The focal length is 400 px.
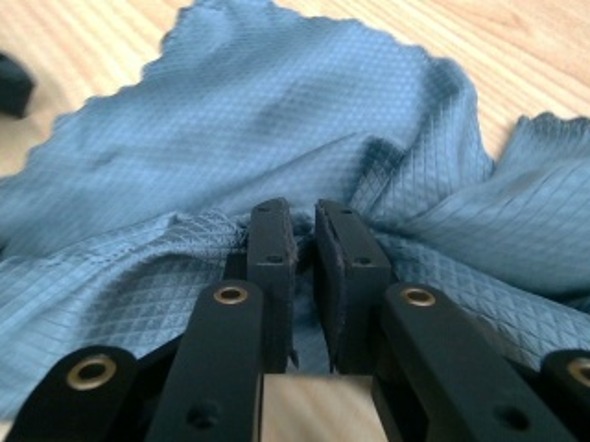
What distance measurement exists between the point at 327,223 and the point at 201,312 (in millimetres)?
40

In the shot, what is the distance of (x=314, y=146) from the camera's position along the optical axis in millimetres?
126

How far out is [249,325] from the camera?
6.2 cm

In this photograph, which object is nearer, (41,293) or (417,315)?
(417,315)

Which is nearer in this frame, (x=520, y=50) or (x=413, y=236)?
(x=413, y=236)

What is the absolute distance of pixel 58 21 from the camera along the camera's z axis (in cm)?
15.9

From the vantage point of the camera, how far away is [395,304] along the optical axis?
69 millimetres

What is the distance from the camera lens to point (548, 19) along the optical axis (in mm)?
169

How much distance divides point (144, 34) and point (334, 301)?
0.453 feet

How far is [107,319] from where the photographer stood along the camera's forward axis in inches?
3.54

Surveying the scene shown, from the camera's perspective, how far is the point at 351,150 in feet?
0.396

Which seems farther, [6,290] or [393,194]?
[393,194]

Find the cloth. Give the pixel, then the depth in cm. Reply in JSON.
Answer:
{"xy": [247, 120], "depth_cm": 13.5}

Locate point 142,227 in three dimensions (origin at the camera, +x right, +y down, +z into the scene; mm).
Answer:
(-40, 2, 103)

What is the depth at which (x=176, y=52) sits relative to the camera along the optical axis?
5.98 inches

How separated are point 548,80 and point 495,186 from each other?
7.8 cm

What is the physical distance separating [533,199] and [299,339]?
6.4cm

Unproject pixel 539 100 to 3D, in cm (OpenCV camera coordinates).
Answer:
(8.9, -4.4, 15.2)
